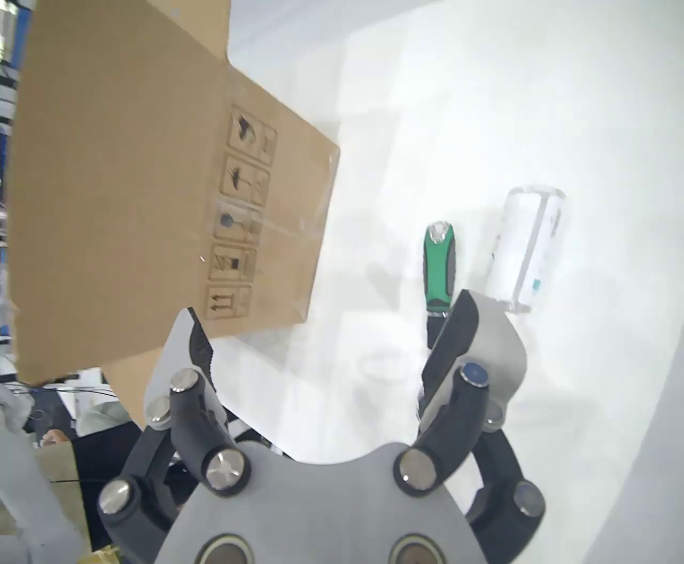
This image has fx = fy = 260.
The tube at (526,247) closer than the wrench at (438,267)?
yep
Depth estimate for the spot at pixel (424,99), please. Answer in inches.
approx. 10.6 in
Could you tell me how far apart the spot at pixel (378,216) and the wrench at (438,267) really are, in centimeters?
approx. 9.9 cm
